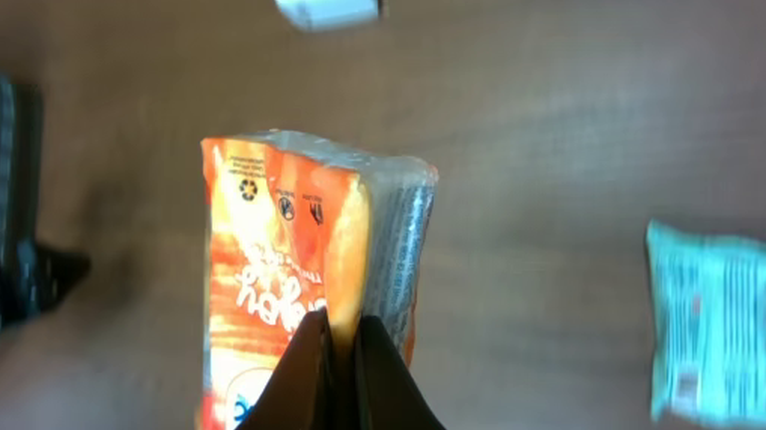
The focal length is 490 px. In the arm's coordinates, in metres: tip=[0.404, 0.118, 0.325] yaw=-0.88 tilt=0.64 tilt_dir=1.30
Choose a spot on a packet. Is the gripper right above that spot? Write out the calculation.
Packet: pixel (720, 274)
Where the gripper would land: (510, 237)
Error right in the picture ≈ 0.134 m
Error up in the picture ≈ -0.019 m
Picture right, in the arm's axes = (cos(yaw), sin(yaw)) = (cos(-0.88), sin(-0.88)) = (0.637, -0.771)
Picture up, in the arm's axes = (-sin(yaw), cos(yaw)) = (0.771, 0.637)
Move = error right × picture right + error up × picture up = 0.134 × (0.637, -0.771) + (-0.019) × (0.771, 0.637) = (0.071, -0.115) m
New position = tip + move = (0.404, 0.118) + (0.071, -0.115) = (0.475, 0.003) m
Distance to move = √(0.071² + (-0.115)²) = 0.135 m
Lined up (within 0.02 m)? 0.135 ≥ 0.02, so no
